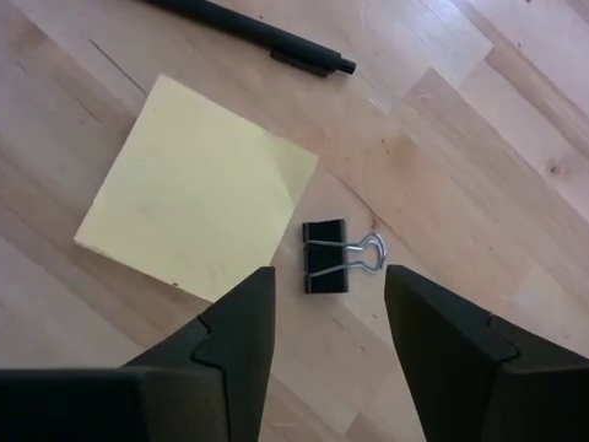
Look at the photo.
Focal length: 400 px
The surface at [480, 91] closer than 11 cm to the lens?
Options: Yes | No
No

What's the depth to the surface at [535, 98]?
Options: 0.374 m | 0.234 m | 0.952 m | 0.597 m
0.234 m

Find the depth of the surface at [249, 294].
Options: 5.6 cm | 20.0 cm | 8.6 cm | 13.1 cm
8.6 cm

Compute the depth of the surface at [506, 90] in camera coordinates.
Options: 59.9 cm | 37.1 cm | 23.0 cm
23.0 cm

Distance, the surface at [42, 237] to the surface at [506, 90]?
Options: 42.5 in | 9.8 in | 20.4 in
9.8 in

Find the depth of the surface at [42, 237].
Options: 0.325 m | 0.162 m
0.162 m

